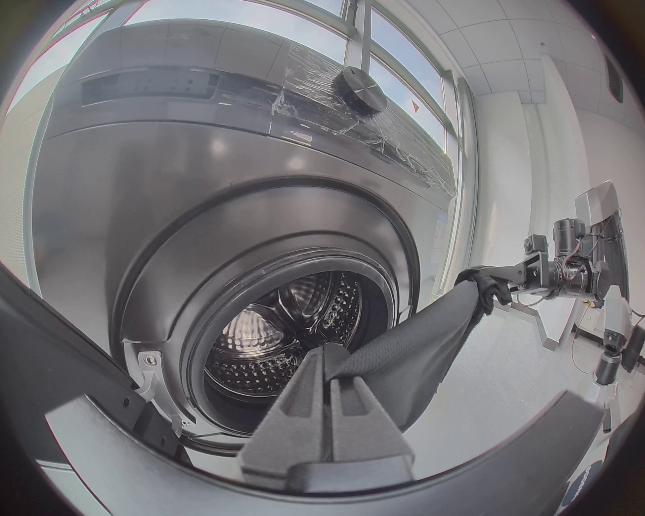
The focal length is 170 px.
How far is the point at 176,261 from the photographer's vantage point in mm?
105

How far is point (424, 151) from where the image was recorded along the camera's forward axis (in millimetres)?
217

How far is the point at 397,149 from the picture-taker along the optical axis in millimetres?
177

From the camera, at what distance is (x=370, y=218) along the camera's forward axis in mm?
198

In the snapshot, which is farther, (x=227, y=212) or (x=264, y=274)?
(x=264, y=274)

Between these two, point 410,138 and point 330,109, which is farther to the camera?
point 410,138

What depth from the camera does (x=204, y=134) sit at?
9.0 centimetres

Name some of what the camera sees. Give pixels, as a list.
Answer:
- garment [409, 342]

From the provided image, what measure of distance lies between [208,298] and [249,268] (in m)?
0.043

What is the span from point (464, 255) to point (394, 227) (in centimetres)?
226.3

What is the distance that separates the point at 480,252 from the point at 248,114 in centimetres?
255.2

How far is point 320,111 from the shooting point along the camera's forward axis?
4.78 inches

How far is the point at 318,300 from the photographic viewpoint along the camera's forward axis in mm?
593

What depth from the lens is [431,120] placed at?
1.336 m

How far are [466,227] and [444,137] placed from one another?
3.615 ft

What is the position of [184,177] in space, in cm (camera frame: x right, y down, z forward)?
(-9.2, -5.4, 9.2)

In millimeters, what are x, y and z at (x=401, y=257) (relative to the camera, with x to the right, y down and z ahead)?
(123, -1, 255)

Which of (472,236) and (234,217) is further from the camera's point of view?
(472,236)
